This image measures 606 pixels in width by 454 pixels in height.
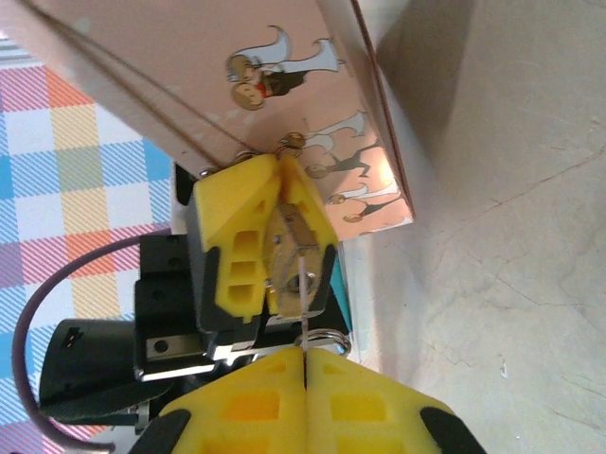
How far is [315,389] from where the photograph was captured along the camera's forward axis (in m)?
0.070

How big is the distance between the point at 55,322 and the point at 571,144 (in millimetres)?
860

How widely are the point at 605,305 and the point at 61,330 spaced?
0.277 meters

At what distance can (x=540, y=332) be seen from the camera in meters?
0.170

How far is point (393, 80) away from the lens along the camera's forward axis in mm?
294

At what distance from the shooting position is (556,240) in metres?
0.154

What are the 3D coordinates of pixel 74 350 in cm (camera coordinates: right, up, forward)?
(-13.5, -7.3, 22.1)

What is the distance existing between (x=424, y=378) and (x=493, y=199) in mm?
192

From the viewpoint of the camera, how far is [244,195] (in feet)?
0.440

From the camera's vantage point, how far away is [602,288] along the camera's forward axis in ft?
0.443

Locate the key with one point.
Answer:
[303,301]

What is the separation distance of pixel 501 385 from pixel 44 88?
2.999 ft

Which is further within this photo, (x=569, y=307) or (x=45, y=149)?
(x=45, y=149)

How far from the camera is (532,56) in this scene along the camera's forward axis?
152 mm

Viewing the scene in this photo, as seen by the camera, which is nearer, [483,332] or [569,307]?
[569,307]

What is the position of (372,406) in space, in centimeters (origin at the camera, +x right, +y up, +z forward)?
(1.4, -3.4, 7.1)

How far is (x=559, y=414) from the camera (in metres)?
0.166

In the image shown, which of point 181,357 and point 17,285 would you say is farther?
point 17,285
